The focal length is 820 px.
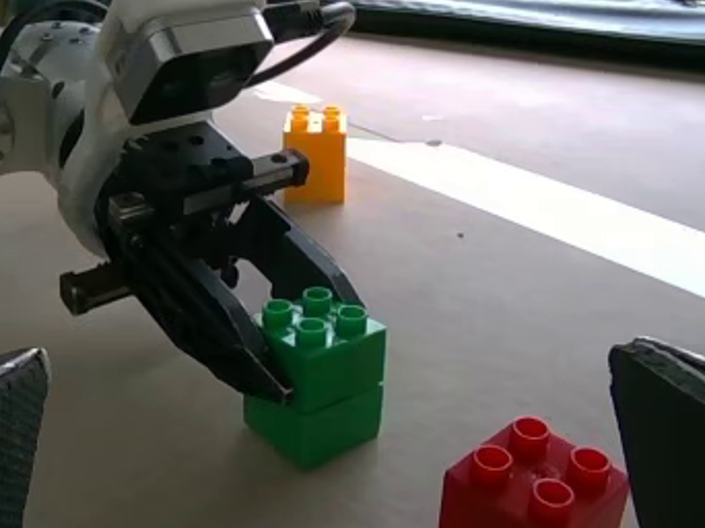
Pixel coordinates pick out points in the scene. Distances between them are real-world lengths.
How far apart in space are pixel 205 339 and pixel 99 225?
6.2 centimetres

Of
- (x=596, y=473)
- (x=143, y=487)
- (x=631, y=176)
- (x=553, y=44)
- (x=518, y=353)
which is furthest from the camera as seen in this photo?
(x=553, y=44)

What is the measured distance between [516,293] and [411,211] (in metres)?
0.09

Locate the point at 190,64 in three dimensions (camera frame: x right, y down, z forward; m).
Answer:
(-0.048, -0.058, 0.239)

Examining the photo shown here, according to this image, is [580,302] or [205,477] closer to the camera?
[205,477]

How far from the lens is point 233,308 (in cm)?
24.3

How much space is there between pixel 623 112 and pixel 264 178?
0.34m

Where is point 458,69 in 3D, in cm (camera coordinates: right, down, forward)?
(8.0, -15.0, 65.2)

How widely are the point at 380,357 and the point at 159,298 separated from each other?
0.235 ft

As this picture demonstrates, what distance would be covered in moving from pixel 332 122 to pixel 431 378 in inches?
6.37

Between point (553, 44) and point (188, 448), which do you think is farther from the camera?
point (553, 44)

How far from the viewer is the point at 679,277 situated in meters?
0.35

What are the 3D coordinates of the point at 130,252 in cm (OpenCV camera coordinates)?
(-7.1, -0.3, 25.8)

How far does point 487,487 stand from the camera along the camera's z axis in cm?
18.5

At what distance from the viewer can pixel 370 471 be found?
0.24 metres

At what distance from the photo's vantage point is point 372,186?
0.44 metres

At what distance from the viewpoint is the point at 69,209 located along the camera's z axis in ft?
0.92

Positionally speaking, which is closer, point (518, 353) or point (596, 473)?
point (596, 473)

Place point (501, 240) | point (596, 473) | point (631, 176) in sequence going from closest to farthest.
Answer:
1. point (596, 473)
2. point (501, 240)
3. point (631, 176)

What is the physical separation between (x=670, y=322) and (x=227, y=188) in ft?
0.56

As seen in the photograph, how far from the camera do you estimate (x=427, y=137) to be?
505 mm

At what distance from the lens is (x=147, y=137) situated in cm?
26.9

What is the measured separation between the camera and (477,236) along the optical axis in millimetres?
385
